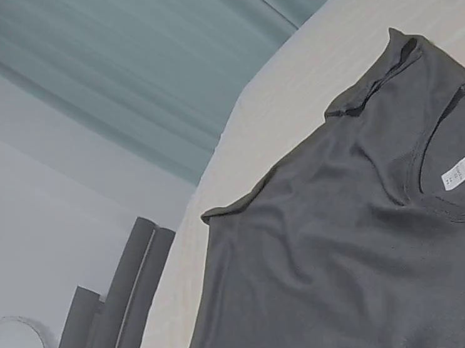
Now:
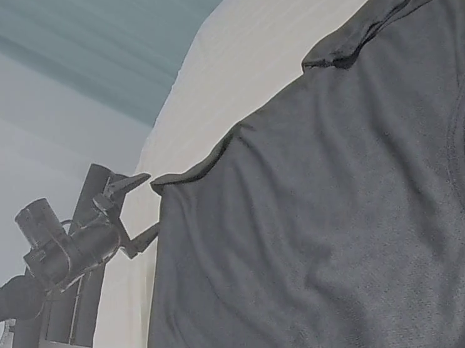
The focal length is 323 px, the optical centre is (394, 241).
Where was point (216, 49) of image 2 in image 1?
[256, 115]
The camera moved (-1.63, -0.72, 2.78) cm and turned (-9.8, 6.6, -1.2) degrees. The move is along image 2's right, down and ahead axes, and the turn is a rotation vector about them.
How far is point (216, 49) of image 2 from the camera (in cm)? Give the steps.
Same point in image 1: (256, 115)
Lens distortion: too large to triangulate
Depth ≈ 70.4 cm
